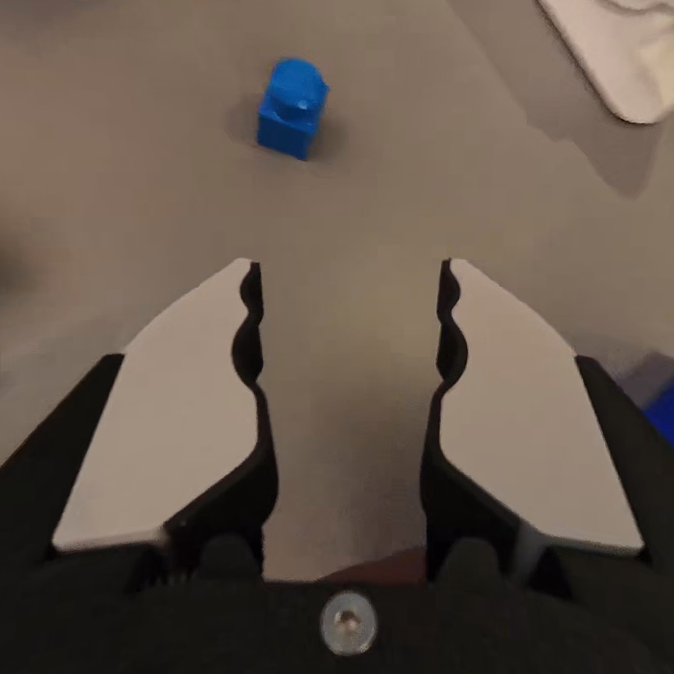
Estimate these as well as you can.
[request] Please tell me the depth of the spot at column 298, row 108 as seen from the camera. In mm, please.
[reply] 231
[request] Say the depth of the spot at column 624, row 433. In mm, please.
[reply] 75
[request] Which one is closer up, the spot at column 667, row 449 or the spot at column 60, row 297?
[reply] spot at column 667, row 449
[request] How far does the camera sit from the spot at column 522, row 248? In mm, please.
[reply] 312
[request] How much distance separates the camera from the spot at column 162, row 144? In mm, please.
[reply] 267
